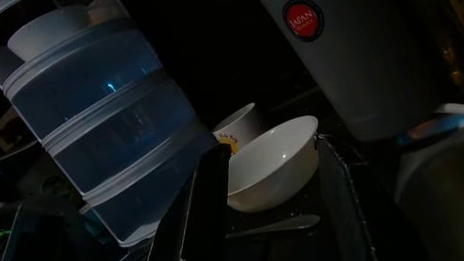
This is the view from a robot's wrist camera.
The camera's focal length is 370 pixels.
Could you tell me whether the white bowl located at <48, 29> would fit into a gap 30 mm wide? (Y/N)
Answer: N
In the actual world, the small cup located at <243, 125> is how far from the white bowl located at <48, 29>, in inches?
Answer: 13.0 in
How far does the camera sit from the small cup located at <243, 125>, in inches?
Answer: 23.0 in
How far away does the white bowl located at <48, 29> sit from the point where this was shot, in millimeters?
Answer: 552 mm
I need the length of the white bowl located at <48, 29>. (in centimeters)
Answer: 13.7 cm
